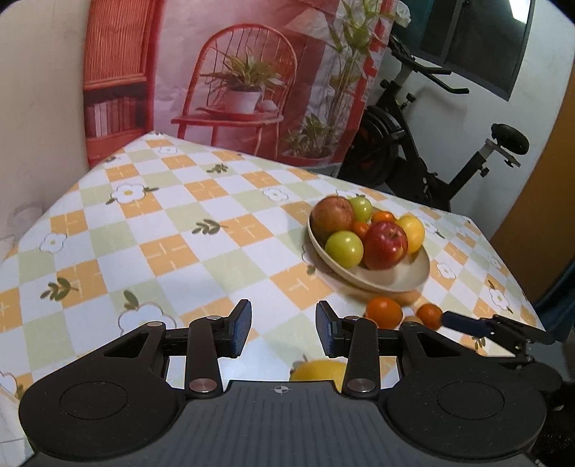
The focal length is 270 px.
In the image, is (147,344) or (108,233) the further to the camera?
(108,233)

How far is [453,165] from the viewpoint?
125.1cm

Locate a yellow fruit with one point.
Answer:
(412, 232)

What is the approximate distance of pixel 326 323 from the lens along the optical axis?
11.9 cm

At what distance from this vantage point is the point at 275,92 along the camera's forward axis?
893mm

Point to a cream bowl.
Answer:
(395,284)

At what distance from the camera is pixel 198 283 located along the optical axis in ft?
0.89

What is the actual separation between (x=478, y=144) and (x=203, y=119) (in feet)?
4.51

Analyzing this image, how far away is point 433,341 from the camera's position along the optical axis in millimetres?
77

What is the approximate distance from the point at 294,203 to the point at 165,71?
22.91 inches

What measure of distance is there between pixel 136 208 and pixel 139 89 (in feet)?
1.67

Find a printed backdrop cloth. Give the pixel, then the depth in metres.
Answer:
[234,90], 0.793 metres

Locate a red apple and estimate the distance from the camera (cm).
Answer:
(385, 244), 31.0 cm

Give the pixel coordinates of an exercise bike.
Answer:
(412,160)

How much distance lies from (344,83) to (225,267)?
1.12 m

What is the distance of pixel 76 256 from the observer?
0.24 metres

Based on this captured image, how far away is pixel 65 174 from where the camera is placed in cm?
65.2

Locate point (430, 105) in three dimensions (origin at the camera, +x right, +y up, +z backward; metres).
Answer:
(0.875, 0.803, -1.253)

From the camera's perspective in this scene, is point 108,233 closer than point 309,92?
Yes

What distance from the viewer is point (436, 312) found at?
0.898 ft

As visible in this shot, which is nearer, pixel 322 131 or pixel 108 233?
pixel 108 233

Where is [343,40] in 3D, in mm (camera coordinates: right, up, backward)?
(262, 849, -870)
